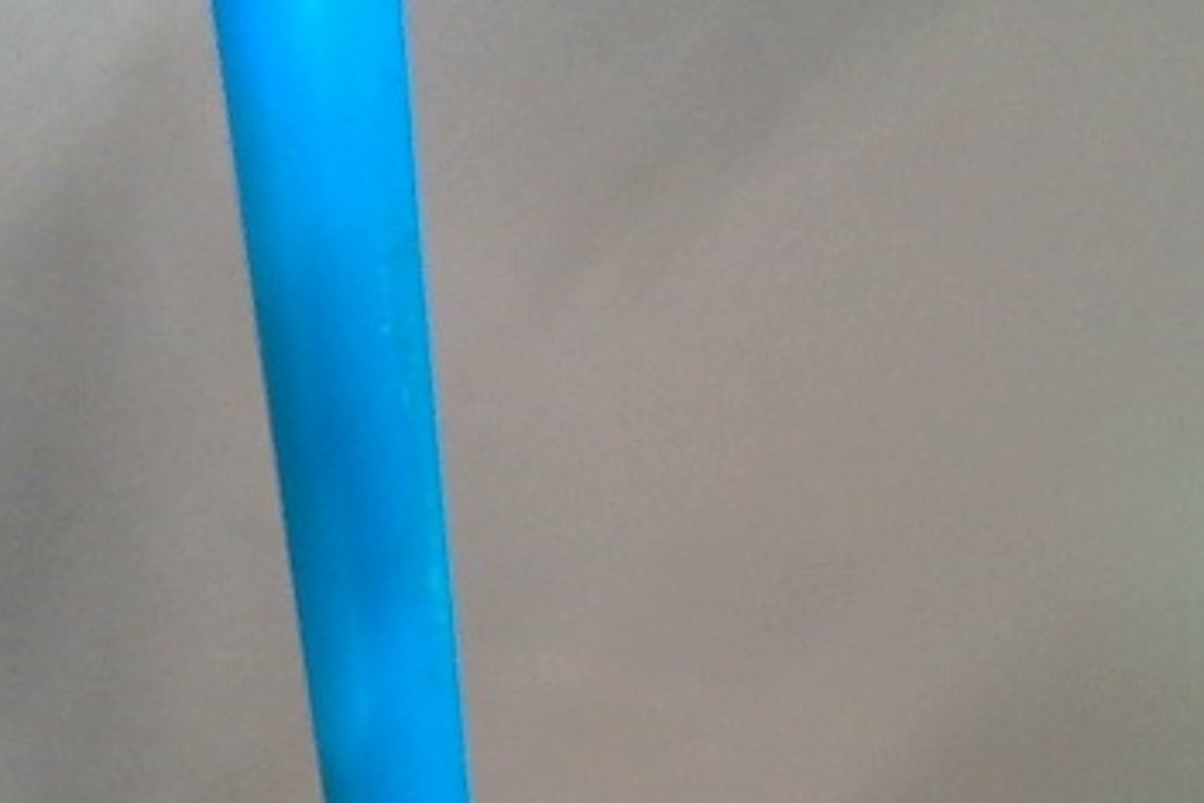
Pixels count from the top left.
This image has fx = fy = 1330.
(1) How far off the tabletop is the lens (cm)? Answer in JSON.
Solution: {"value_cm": 27.1}
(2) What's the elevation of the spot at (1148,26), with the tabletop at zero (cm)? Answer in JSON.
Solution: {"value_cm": 0.0}
